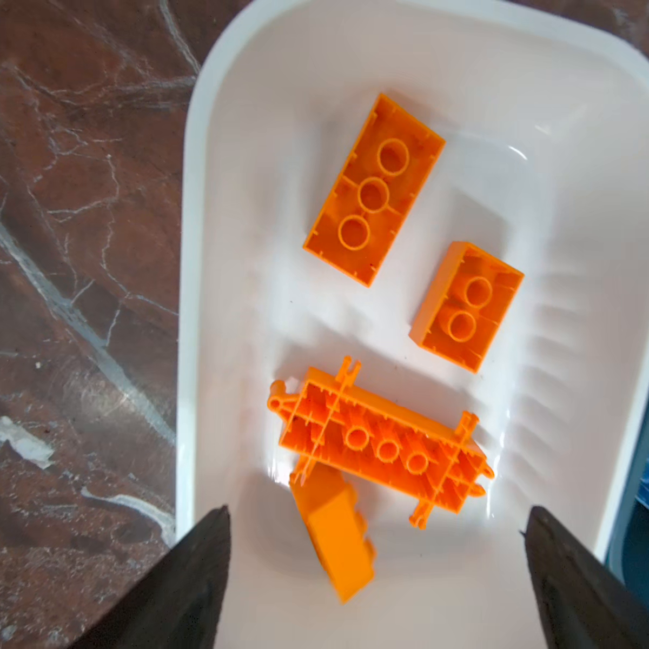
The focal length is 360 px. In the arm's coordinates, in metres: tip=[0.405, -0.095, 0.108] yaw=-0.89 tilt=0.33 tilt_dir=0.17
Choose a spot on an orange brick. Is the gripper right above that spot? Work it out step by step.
Orange brick: pixel (351, 431)
Spot straight below the gripper: (346, 412)
Gap right in the picture ≈ 0.003 m
Gap up in the picture ≈ -0.009 m
Picture right, in the arm's axes = (cos(yaw), sin(yaw)) = (cos(-0.89), sin(-0.89)) = (0.629, -0.777)
Picture up, in the arm's axes = (-sin(yaw), cos(yaw)) = (0.777, 0.629)
Move = gap right × picture right + gap up × picture up = 0.003 × (0.629, -0.777) + (-0.009) × (0.777, 0.629) = (-0.005, -0.008) m
New position = tip + move = (0.405, -0.095) + (-0.005, -0.008) = (0.400, -0.103) m
Distance to move = √((-0.005)² + (-0.008)²) = 0.009 m
Lined up (within 0.02 m)? 0.009 < 0.02, so yes
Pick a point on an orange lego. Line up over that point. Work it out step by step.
Orange lego: pixel (395, 154)
Spot straight below the gripper: (346, 412)
Gap right in the picture ≈ 0.022 m
Gap up in the picture ≈ 0.105 m
Picture right, in the arm's axes = (cos(yaw), sin(yaw)) = (cos(-0.89), sin(-0.89)) = (0.629, -0.777)
Picture up, in the arm's axes = (-sin(yaw), cos(yaw)) = (0.777, 0.629)
Move = gap right × picture right + gap up × picture up = 0.022 × (0.629, -0.777) + 0.105 × (0.777, 0.629) = (0.095, 0.049) m
New position = tip + move = (0.405, -0.095) + (0.095, 0.049) = (0.500, -0.046) m
Distance to move = √(0.095² + 0.049²) = 0.107 m
Already lined up (within 0.02 m)? 0.107 ≥ 0.02, so no
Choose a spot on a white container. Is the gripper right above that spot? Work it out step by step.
White container: pixel (560, 181)
Spot straight below the gripper: (346, 412)
Gap right in the picture ≈ 0.101 m
Gap up in the picture ≈ 0.097 m
Picture right, in the arm's axes = (cos(yaw), sin(yaw)) = (cos(-0.89), sin(-0.89)) = (0.629, -0.777)
Picture up, in the arm's axes = (-sin(yaw), cos(yaw)) = (0.777, 0.629)
Move = gap right × picture right + gap up × picture up = 0.101 × (0.629, -0.777) + 0.097 × (0.777, 0.629) = (0.139, -0.017) m
New position = tip + move = (0.405, -0.095) + (0.139, -0.017) = (0.544, -0.112) m
Distance to move = √(0.139² + (-0.017)²) = 0.140 m
Lined up (within 0.02 m)? 0.140 ≥ 0.02, so no
